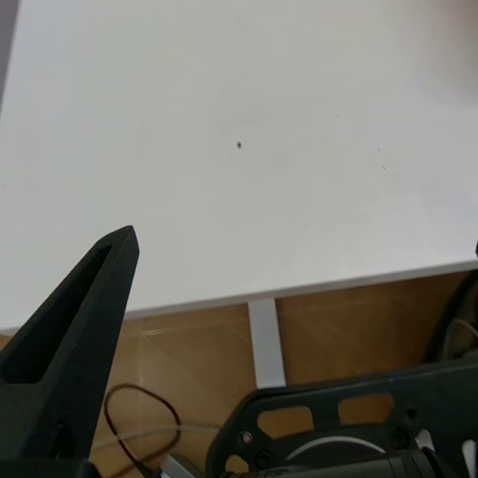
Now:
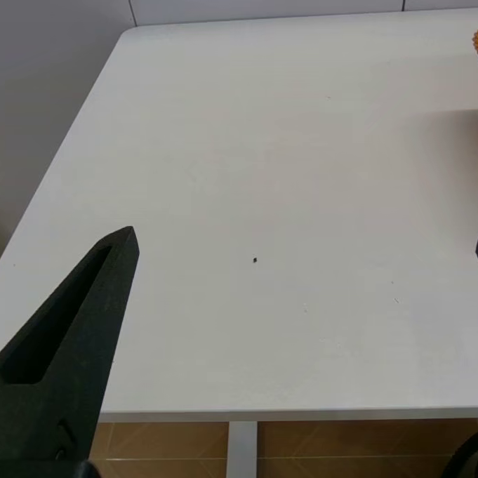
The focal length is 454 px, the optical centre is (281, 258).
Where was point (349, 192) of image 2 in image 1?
[327, 54]
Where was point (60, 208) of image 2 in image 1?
[31, 117]
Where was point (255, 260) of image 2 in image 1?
[238, 146]
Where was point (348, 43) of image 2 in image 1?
out of view
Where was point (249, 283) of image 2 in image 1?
[236, 171]
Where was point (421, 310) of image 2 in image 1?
[409, 175]
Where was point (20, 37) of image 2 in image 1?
out of view
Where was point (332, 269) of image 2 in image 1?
[317, 143]
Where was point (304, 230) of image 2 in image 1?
[285, 105]
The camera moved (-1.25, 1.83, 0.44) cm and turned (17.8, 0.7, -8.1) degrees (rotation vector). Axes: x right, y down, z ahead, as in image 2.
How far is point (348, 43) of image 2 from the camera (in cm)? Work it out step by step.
In image 1: out of view, so can't triangulate
Depth by eye ≈ 60.8 cm
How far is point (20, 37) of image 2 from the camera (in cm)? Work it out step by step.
In image 1: out of view, so can't triangulate
Depth by eye ≈ 71.7 cm
